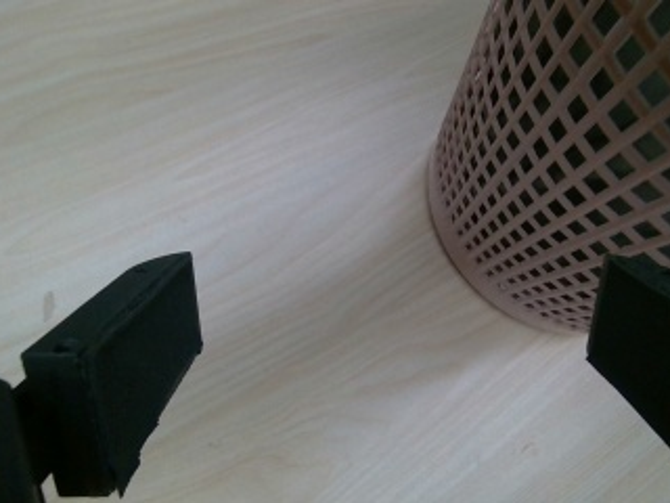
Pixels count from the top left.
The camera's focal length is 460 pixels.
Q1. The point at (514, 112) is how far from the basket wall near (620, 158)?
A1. ~0.047 m.

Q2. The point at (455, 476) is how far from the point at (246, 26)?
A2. ~0.326 m.

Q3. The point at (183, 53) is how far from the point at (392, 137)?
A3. ~0.154 m.

